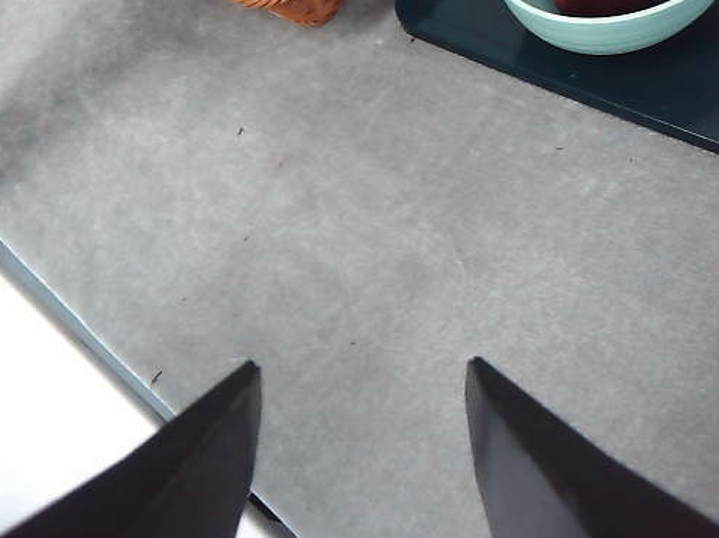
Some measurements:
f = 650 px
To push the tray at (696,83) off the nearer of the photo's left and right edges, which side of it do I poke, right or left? Left
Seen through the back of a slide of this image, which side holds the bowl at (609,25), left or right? Left
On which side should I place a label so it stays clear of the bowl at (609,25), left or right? Left
